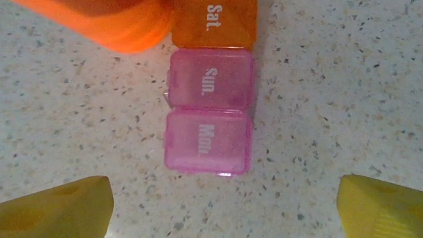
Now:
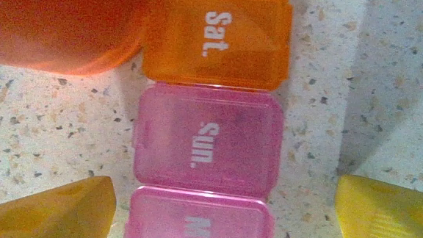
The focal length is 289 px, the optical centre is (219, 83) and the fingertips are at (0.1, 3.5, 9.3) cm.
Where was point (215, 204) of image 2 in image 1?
[216, 116]
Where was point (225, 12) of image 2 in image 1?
[218, 4]
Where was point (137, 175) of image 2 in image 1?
[170, 103]
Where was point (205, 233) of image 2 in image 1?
[211, 133]
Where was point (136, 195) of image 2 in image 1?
[169, 114]
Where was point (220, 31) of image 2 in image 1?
[216, 15]
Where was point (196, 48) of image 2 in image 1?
[202, 26]
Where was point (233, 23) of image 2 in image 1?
[223, 10]
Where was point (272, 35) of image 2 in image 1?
[246, 17]
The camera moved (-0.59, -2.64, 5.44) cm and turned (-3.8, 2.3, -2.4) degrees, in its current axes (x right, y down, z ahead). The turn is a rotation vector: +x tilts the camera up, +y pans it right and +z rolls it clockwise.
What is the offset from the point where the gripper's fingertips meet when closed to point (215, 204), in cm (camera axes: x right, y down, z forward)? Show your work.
In image 1: (216, 116)
Lens distortion: small
Without the rotation = (216, 116) rotated by (3.8, -2.3, 2.4) degrees = (203, 96)
Shift in y = 96 - 204 = -108 px
Pixels from centre = 96 - 83 = 13 px
Depth = (focal length * move down - pixels from centre * move ahead) / shift = (289 * (-2.64) - 13 * 5.44) / (-108) = (-762.96 - 70.72) / (-108) = -833.68 / (-108) = 7.7 cm
Right of the camera = (x - centre x) * depth / focal length = (215 - 219) * 7.7 / 289 = -0.1 cm
Down from the camera = (y - centre y) * depth / focal length = (204 - 83) * 7.7 / 289 = 3.2 cm
From the fingertips = (right, down, depth) - fingertips = (-0.1, 3.2, 7.7) - (0.1, 3.5, 9.3) = (-0.2, -0.3, -1.6) cm
Would closing now pinch that exact spot? yes
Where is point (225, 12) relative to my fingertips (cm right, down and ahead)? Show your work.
In image 1: (218, 4)
Lens distortion: small
Without the rotation = (218, 4) rotated by (3.8, -2.3, 2.4) degrees = (210, -17)
Shift in y = -17 - 12 = -29 px
Pixels from centre = -17 - 83 = -100 px
Depth = (focal length * move down - pixels from centre * move ahead) / shift = (289 * (-2.64) - (-100) * 5.44) / (-29) = (-762.96 - (-544)) / (-29) = -218.96 / (-29) = 7.6 cm
Right of the camera = (x - centre x) * depth / focal length = (225 - 219) * 7.6 / 289 = 0.2 cm
Down from the camera = (y - centre y) * depth / focal length = (12 - 83) * 7.6 / 289 = -1.9 cm
From the fingertips = (right, down, depth) - fingertips = (0.2, -1.9, 7.6) - (0.1, 3.5, 9.3) = (0.1, -5.4, -1.7) cm
Would closing now pinch that exact spot? no
